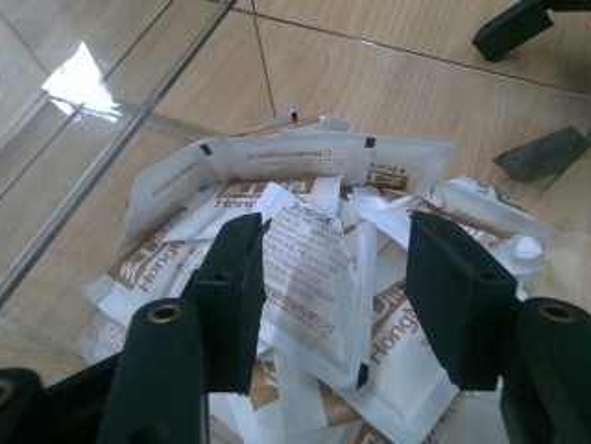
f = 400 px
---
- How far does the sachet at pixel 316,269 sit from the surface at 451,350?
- The vector from the surface at 451,350 to the sachet at pixel 316,269 has a length of 5.5 cm.
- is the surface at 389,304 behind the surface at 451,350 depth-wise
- Yes.
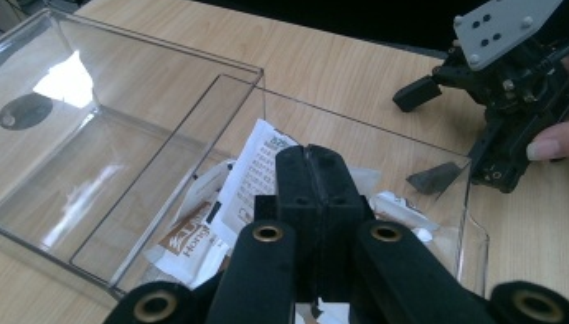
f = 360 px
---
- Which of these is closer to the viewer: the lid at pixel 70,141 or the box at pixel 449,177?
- The nearer to the camera, of the lid at pixel 70,141 and the box at pixel 449,177, is the box.
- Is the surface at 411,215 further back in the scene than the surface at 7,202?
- No.
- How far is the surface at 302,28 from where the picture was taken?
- The depth of the surface at 302,28 is 44.1 cm.
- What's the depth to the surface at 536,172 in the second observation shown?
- Looking through the camera, the surface at 536,172 in the second observation shown is about 32.4 cm away.
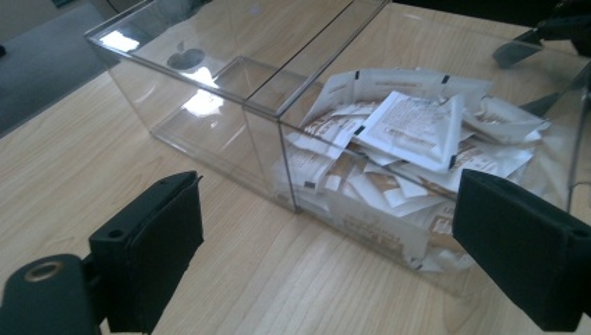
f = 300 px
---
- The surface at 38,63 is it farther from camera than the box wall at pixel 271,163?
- Yes.
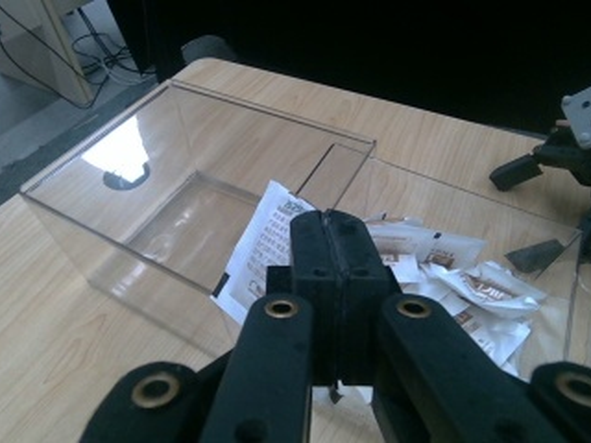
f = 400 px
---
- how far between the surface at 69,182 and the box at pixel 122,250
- The Euclidean distance from the surface at 69,182 to the box at pixel 122,250 measures 9.4 cm.
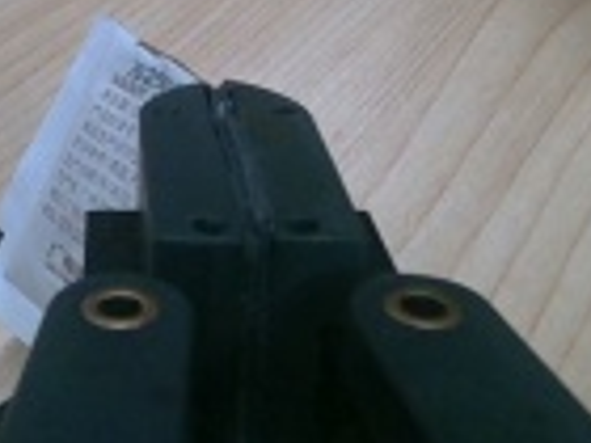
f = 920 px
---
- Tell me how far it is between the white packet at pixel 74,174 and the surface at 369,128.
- The white packet at pixel 74,174 and the surface at 369,128 are 8.4 cm apart.
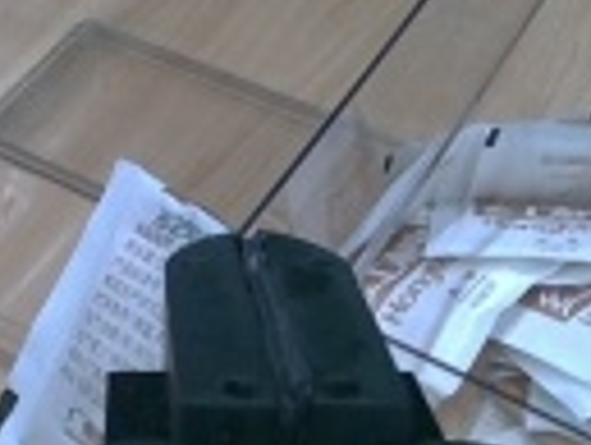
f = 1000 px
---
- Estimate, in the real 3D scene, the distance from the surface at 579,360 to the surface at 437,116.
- In the real scene, the surface at 579,360 and the surface at 437,116 are separated by 6.8 cm, point to point.
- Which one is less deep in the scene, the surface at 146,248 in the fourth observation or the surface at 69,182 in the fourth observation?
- Of the surface at 146,248 in the fourth observation and the surface at 69,182 in the fourth observation, the lower depth value goes to the surface at 69,182 in the fourth observation.
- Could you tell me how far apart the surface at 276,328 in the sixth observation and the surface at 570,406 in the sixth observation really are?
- The vector from the surface at 276,328 in the sixth observation to the surface at 570,406 in the sixth observation has a length of 17.0 cm.
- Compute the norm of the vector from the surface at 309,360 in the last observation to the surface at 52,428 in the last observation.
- The distance from the surface at 309,360 in the last observation to the surface at 52,428 in the last observation is 6.1 cm.
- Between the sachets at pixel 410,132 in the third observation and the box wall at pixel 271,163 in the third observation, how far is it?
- The Euclidean distance from the box wall at pixel 271,163 in the third observation to the sachets at pixel 410,132 in the third observation measures 9.3 cm.
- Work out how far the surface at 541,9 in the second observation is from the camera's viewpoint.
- The distance from the camera to the surface at 541,9 in the second observation comes out to 22.1 cm.
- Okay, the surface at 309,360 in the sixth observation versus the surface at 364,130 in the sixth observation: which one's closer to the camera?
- The surface at 309,360 in the sixth observation and the surface at 364,130 in the sixth observation differ in depth, and the closer of them is the surface at 309,360 in the sixth observation.
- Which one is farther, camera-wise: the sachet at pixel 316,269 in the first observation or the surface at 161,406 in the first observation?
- Out of the sachet at pixel 316,269 in the first observation and the surface at 161,406 in the first observation, the one further from the camera is the sachet at pixel 316,269 in the first observation.
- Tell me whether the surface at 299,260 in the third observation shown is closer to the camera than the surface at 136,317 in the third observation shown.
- No.
